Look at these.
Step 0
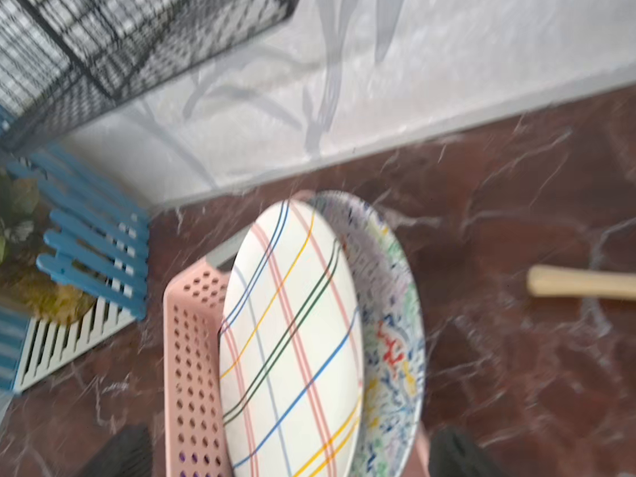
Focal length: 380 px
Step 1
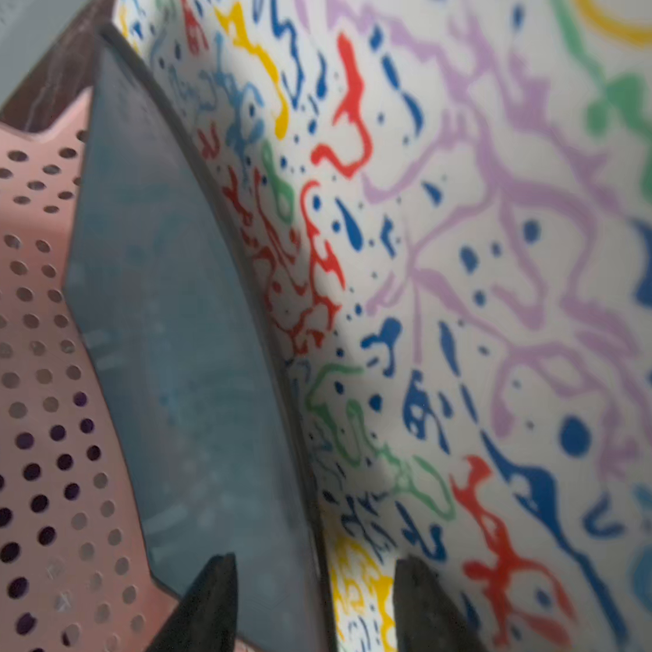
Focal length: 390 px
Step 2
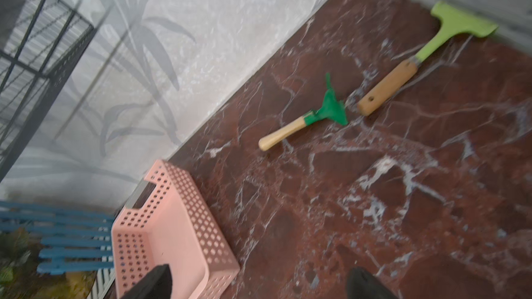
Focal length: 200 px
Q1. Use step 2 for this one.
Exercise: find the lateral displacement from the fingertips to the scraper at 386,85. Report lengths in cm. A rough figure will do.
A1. 17 centimetres to the right

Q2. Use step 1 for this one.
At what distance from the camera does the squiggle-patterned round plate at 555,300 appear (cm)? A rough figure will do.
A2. 6 centimetres

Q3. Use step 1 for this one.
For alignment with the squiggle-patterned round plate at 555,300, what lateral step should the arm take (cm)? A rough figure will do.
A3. 3 centimetres to the right

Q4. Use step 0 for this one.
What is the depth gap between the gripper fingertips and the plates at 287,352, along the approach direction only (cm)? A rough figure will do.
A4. 19 centimetres

